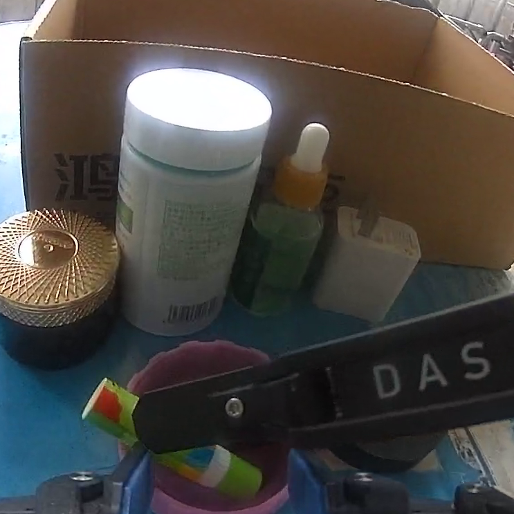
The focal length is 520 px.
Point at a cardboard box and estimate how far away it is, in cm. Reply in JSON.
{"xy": [458, 149], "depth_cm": 21.9}
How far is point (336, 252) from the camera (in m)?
0.22
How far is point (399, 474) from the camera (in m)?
0.20
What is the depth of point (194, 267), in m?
0.19
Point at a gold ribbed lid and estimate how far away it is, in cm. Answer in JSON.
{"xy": [46, 265], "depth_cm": 17.9}
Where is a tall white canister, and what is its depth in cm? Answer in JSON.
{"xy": [196, 127], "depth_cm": 14.8}
